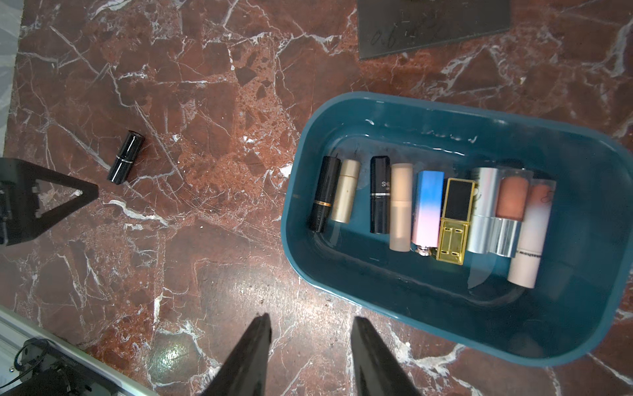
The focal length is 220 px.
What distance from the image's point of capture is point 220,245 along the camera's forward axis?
0.297 metres

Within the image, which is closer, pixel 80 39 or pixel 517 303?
pixel 517 303

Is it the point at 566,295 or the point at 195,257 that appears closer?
the point at 566,295

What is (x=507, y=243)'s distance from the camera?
200 millimetres

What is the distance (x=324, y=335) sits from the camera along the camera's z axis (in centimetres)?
26.4

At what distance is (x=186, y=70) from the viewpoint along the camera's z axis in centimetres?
31.0

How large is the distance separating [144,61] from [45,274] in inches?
14.80

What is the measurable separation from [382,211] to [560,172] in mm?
150

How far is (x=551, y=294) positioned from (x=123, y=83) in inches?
22.21

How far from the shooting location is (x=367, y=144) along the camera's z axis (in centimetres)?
24.8

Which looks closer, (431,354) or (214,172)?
(431,354)

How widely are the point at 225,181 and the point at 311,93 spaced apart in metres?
0.153

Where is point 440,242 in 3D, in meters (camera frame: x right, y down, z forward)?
(0.126, 0.039, 0.213)

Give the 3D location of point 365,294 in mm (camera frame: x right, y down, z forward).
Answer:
(50, 80, 200)

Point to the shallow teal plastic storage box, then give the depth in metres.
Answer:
(294, 212), 0.218 metres

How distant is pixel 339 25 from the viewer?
0.851 ft

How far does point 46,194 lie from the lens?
1.239ft

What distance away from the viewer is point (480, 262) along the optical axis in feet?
0.729
